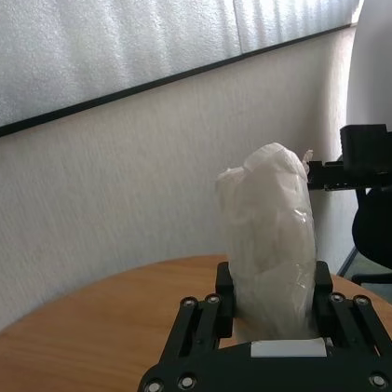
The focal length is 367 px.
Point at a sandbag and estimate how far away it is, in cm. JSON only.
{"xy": [274, 225], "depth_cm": 15.2}
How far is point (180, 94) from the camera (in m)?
0.686
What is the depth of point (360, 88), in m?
1.242
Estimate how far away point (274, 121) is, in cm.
98.4
